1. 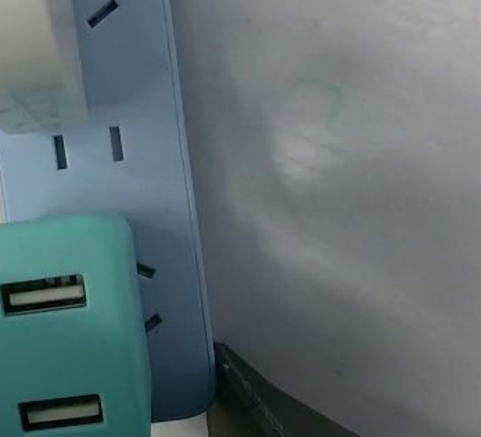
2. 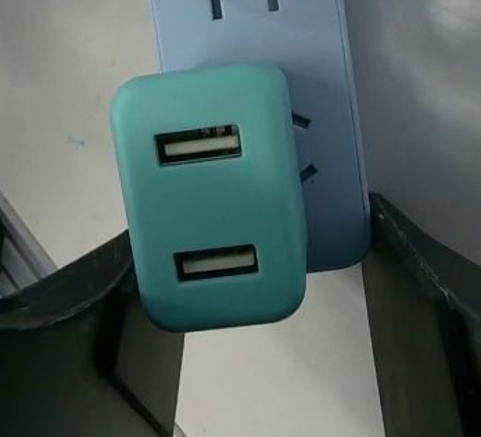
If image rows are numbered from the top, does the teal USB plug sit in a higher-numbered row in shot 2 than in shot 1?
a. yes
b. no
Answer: b
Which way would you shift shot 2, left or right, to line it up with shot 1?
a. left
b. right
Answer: a
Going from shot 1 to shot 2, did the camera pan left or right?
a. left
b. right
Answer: a
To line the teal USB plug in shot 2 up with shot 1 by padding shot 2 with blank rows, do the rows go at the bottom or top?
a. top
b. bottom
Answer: a
